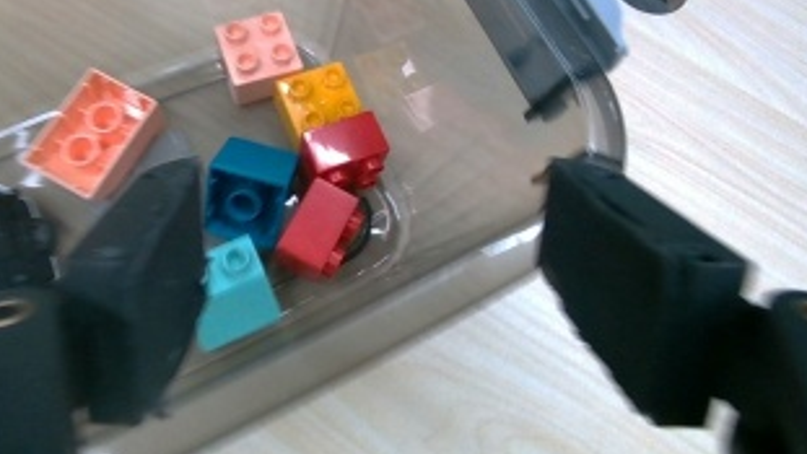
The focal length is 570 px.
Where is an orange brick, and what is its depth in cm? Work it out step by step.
Pixel: (89, 146)
Edges: (63, 182), (132, 88)
Size in the image = √((132 - 63)² + (182 - 88)²) = 117 px
Real size ≈ 4.7 cm
Depth = focal length · real size / size in the image = 570 · 4.7 / 117 = 22.9 cm
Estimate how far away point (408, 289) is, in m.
0.115
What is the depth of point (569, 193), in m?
0.089
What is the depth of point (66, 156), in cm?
22.1
